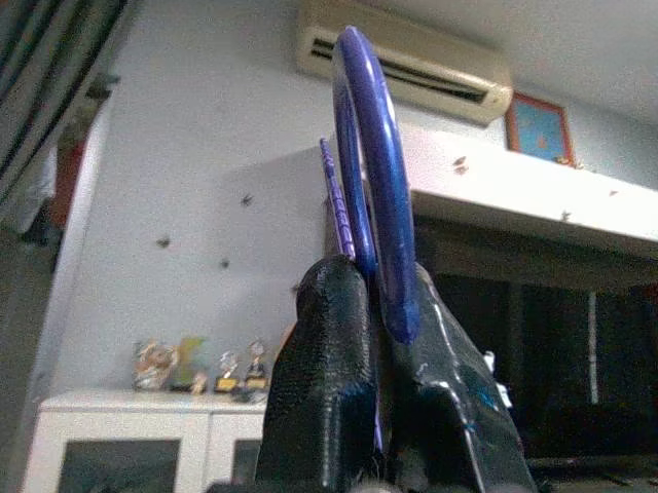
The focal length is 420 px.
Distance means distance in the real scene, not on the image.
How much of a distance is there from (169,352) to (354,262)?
1297 millimetres

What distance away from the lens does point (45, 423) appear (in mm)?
897

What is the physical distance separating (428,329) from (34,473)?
1135 millimetres

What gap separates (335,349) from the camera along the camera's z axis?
0.203ft

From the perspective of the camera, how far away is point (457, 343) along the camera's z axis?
0.218 ft

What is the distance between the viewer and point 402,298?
6.6 centimetres

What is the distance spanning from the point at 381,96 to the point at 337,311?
0.116ft

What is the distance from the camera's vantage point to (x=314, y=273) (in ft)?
0.26

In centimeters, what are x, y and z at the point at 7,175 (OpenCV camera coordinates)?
(-91.9, -20.4, 117.4)

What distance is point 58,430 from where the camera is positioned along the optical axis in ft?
2.95

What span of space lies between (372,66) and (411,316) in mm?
42

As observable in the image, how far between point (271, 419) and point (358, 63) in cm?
5.9

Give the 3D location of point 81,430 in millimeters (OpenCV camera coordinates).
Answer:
(-551, 402, 912)

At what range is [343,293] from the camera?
71 millimetres

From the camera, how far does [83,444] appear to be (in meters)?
0.91

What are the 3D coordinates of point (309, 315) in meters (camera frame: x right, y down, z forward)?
(-0.004, 0.011, 0.070)

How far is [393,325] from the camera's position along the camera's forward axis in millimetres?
67
